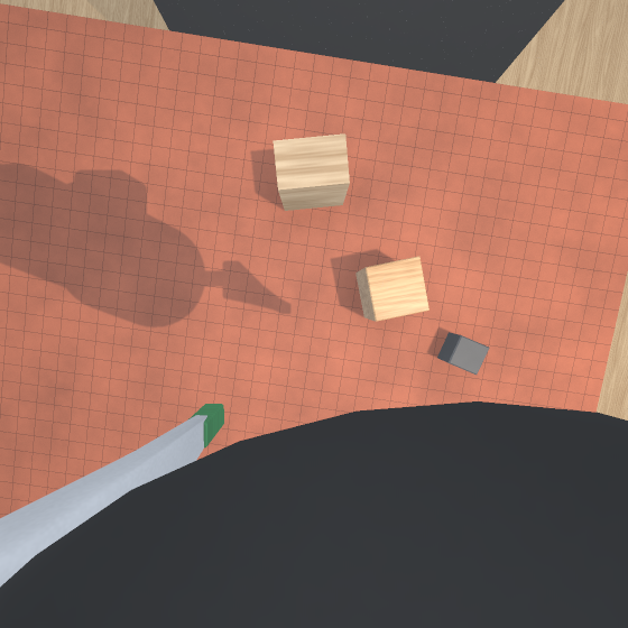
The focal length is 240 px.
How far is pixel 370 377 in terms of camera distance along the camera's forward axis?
0.829ft

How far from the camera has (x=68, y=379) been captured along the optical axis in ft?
0.83

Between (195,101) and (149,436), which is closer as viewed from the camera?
(195,101)

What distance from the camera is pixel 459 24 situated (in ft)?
1.42

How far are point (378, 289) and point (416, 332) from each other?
8.2cm

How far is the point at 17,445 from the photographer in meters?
0.26

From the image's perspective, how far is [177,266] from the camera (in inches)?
9.64

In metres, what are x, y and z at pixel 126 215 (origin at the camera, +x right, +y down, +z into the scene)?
(-0.189, -0.099, 0.242)

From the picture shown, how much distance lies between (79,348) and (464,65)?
82.8 centimetres

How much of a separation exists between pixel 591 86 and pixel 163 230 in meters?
1.42

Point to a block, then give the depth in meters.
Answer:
[463,352], 0.229 meters

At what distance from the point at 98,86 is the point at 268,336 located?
0.29 m

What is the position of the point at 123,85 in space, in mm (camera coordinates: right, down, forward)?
(-185, -222, 234)

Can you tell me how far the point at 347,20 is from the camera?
0.45 metres

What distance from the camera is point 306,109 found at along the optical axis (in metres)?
0.24

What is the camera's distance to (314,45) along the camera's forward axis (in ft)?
1.66
